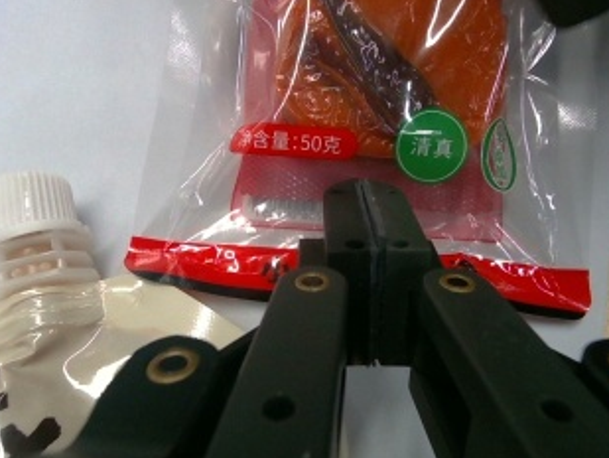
Input: Need depth of the surface at x=369, y=305 from the camera.
A) 139 millimeters
B) 75 millimeters
Output: B
Input: Let me know the depth of the surface at x=0, y=312.
A) 125 millimeters
B) 89 millimeters
Output: B
Input: How far is the surface at x=505, y=376 away from the surface at x=54, y=178?
A) 59 millimeters
B) 21 millimeters
C) 35 millimeters
D) 101 millimeters
Output: D
Input: How far away from the viewer does the surface at x=54, y=178 sit?
A) 53 millimeters
B) 101 millimeters
Output: B
Input: Which sits further from the lens, the surface at x=505, y=376 or the surface at x=440, y=125?
A) the surface at x=440, y=125
B) the surface at x=505, y=376
Output: A
Input: What distance is the surface at x=298, y=133 from the camera at?
A) 104 millimeters
B) 194 millimeters
C) 362 millimeters
Output: A
Input: Could you estimate how far the surface at x=12, y=322 is from the camera?
A) 89 millimeters
B) 41 millimeters
Output: A
